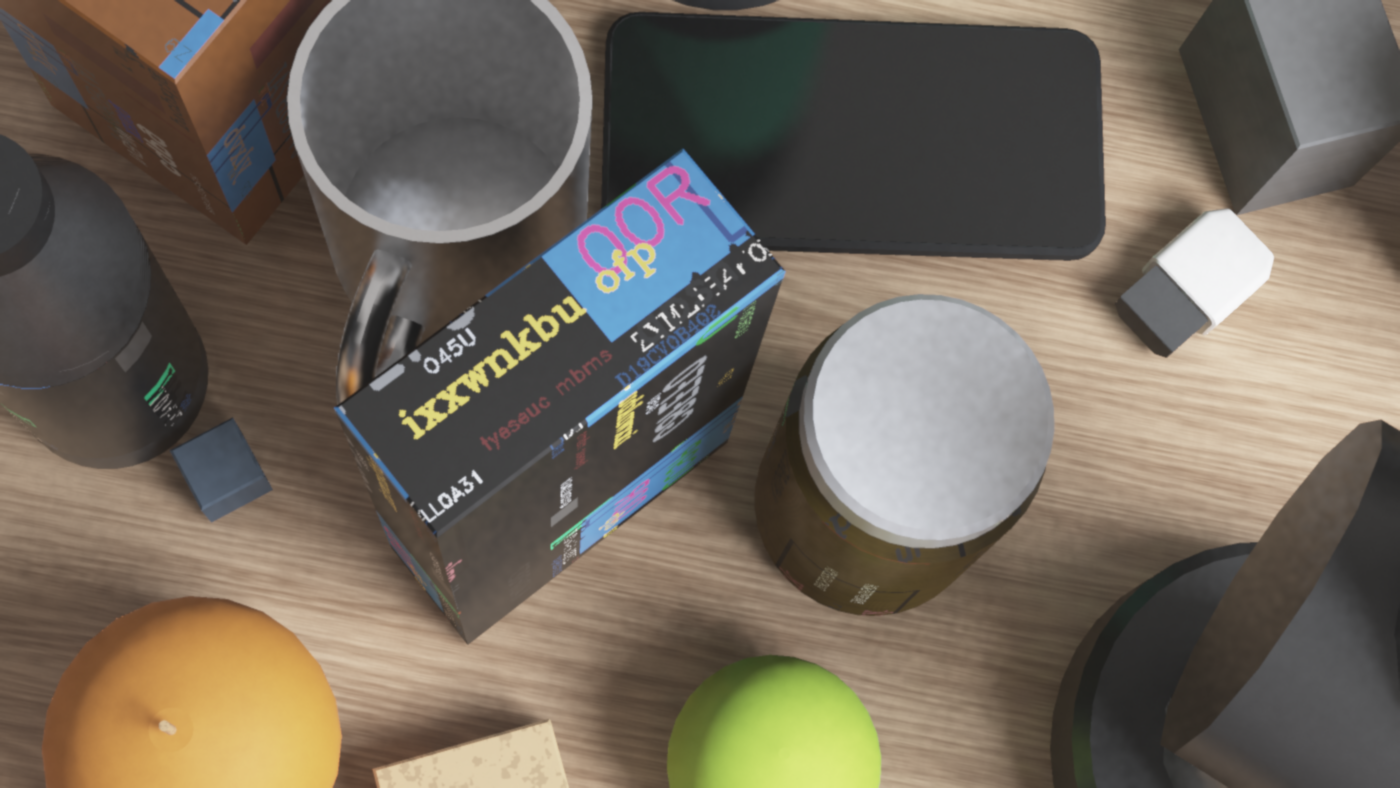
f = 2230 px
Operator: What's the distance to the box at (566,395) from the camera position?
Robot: 18.4 inches
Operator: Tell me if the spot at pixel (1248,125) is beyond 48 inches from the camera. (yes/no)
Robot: no
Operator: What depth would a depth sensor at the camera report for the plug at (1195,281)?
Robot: 25.4 inches
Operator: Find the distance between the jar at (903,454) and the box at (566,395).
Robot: 3.8 inches
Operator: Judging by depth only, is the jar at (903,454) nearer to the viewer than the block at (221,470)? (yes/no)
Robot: yes
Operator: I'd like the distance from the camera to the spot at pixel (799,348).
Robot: 25.6 inches
